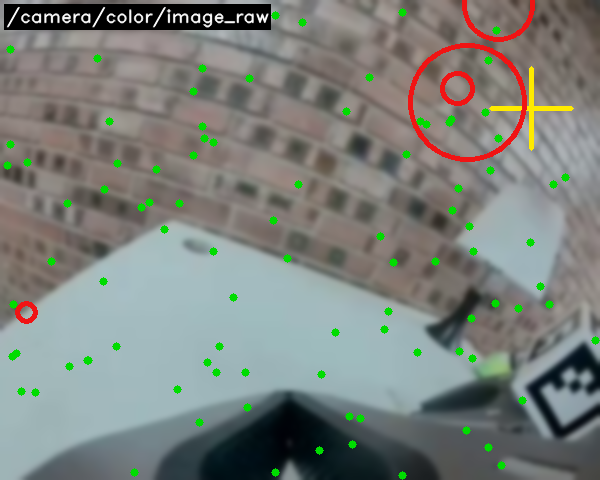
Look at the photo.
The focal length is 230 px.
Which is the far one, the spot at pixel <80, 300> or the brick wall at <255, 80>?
The brick wall at <255, 80>.
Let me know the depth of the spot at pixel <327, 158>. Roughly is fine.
Approximately 48 cm.
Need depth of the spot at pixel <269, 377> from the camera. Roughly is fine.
Approximately 20 cm.
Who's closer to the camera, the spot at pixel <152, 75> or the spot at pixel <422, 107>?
The spot at pixel <152, 75>.
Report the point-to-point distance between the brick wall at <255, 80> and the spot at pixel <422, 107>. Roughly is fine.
Approximately 35 cm.
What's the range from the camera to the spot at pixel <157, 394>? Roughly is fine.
Approximately 13 cm.
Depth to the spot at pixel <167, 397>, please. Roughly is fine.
Approximately 14 cm.
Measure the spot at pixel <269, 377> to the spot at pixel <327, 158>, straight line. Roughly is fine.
Approximately 42 cm.
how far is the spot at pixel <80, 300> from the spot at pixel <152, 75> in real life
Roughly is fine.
Approximately 46 cm.
